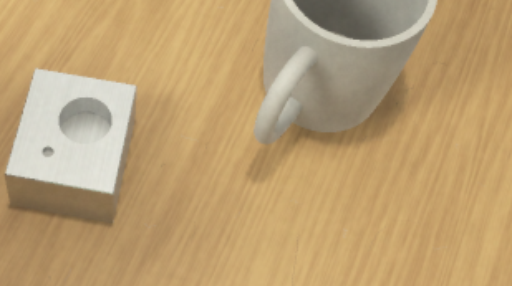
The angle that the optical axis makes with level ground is 61 degrees.
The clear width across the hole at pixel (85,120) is 2.6 cm.
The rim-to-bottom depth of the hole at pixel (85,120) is 1.5 cm.
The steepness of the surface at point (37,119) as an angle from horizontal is 0 degrees.
